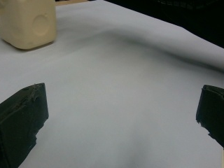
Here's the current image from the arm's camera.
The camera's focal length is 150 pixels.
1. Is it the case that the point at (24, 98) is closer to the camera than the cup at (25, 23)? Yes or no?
yes
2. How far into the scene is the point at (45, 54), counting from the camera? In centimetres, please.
Approximately 26 centimetres.
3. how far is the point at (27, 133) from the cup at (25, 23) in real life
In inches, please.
Around 9 inches.
